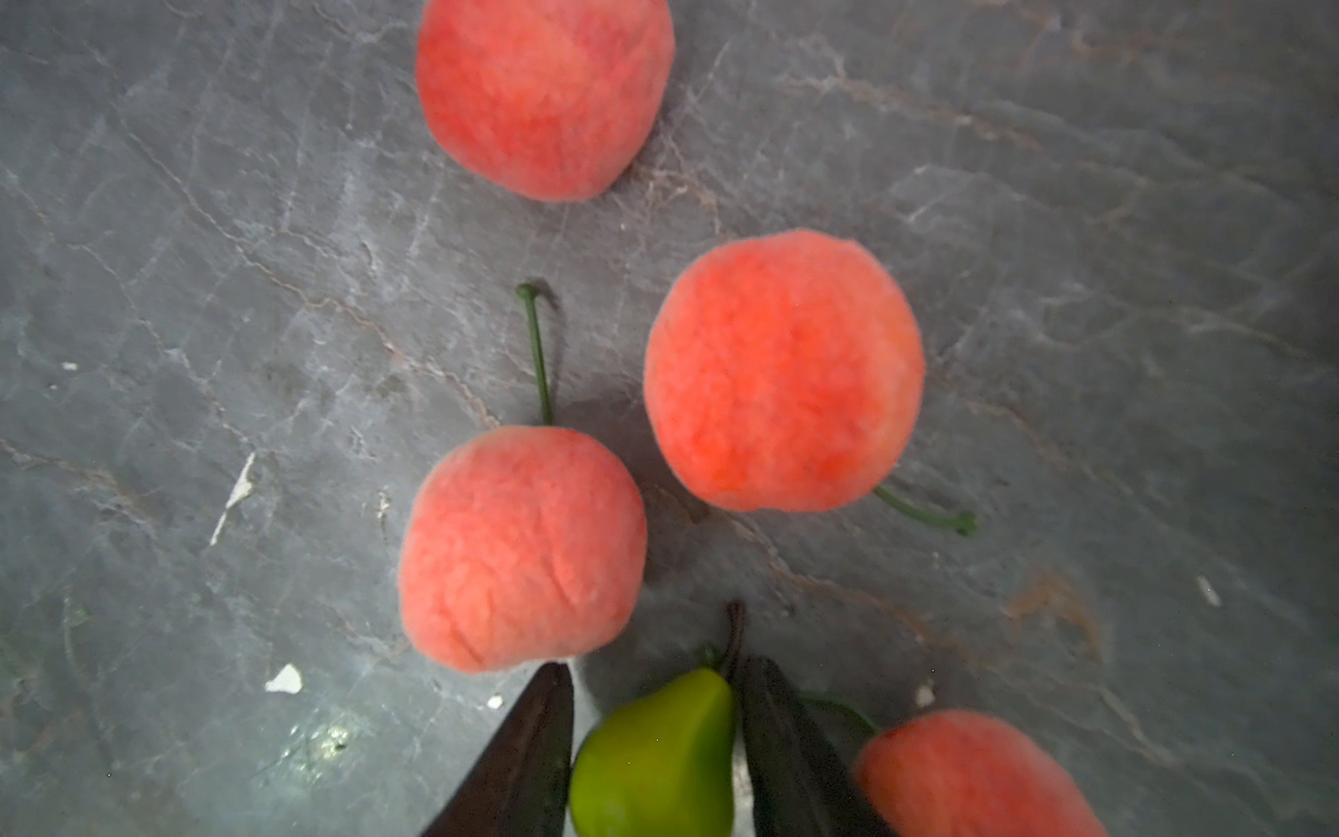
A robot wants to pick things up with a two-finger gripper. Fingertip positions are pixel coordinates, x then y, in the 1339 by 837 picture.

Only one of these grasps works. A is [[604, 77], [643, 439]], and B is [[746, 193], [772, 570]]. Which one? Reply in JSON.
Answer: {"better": "B", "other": "slips"}

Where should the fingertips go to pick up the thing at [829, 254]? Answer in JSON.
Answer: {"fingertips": [[690, 226], [841, 543]]}

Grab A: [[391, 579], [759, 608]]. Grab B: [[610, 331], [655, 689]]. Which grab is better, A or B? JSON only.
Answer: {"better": "A", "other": "blocked"}

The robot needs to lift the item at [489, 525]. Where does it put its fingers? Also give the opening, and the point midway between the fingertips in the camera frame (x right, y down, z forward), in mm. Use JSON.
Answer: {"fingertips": [[494, 330], [616, 715]], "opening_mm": 76, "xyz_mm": [-20, 20, 94]}

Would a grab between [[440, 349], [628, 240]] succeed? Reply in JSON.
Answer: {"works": true}

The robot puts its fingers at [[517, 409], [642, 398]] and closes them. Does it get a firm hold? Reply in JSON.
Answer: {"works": false, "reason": "slips"}

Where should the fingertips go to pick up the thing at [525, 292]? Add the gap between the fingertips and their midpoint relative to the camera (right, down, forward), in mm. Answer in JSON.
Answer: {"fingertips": [[483, 333], [597, 320]], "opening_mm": 26, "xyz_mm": [-25, -18, 102]}

